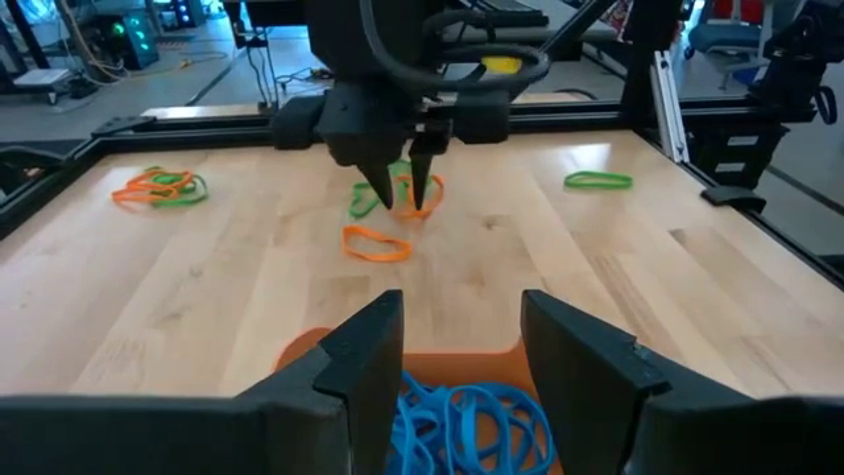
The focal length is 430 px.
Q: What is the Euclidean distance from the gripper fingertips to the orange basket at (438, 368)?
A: 143 mm
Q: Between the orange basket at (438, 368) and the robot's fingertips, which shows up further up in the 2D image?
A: the robot's fingertips
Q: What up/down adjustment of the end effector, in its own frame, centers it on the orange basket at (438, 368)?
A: down by 95 mm
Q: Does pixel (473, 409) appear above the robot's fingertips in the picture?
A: no
